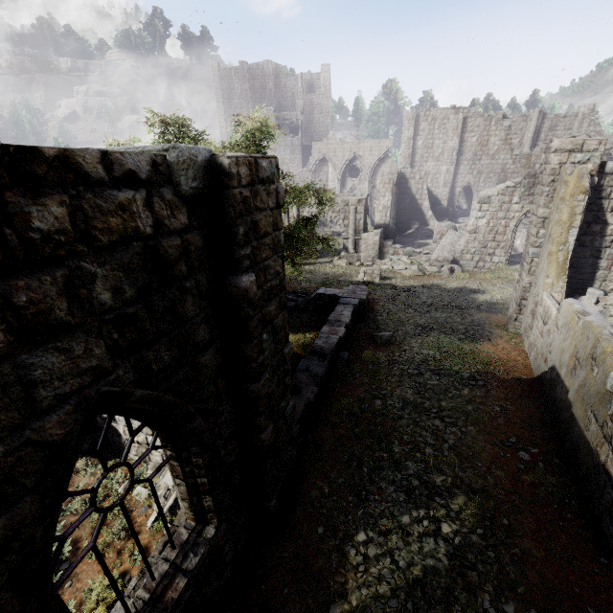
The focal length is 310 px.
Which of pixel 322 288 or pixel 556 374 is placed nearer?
pixel 556 374

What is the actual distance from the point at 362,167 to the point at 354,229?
818 inches

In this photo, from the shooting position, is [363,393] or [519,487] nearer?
[519,487]

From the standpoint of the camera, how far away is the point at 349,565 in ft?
17.7

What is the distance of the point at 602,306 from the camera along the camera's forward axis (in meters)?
9.99

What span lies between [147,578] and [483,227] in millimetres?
22927

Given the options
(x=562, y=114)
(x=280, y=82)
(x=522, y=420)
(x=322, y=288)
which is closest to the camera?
(x=522, y=420)

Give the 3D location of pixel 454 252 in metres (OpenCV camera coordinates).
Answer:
(10.49, -3.83, 21.72)

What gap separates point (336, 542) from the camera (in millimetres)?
5719

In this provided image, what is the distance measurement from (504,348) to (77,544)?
1382 centimetres

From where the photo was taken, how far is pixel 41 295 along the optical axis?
2.04 metres

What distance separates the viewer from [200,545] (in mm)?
4301

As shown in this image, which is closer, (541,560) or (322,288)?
(541,560)

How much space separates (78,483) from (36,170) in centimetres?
778

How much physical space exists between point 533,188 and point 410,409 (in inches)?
685

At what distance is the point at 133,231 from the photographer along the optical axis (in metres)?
2.65

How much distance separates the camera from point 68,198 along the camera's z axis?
2145 millimetres

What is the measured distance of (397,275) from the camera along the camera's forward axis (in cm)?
2084

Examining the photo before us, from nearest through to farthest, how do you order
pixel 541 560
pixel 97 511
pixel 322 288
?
pixel 97 511, pixel 541 560, pixel 322 288

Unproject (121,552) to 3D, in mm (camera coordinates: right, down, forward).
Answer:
(-3444, 4565, 5695)

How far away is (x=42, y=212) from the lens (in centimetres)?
201

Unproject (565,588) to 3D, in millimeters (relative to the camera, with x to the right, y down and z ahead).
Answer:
(4246, 4623, 5023)

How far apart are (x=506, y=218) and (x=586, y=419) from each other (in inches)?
647
